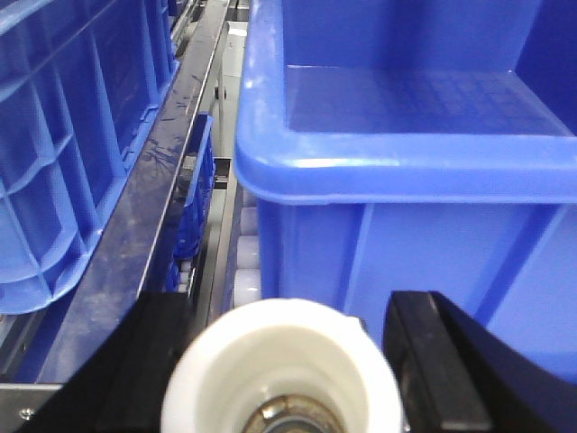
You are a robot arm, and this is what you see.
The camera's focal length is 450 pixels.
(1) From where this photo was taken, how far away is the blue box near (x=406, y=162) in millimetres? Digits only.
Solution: 140
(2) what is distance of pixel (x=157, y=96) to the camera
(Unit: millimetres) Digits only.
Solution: 468
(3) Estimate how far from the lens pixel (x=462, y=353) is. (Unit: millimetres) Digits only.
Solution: 84
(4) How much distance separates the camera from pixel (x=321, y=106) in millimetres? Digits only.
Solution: 500
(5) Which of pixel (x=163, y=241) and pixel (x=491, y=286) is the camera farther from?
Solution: pixel (x=163, y=241)
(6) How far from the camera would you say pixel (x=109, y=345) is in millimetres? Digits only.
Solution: 85
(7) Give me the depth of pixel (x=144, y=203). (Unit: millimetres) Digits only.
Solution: 337
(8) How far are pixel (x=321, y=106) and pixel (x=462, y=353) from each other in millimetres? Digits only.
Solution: 438
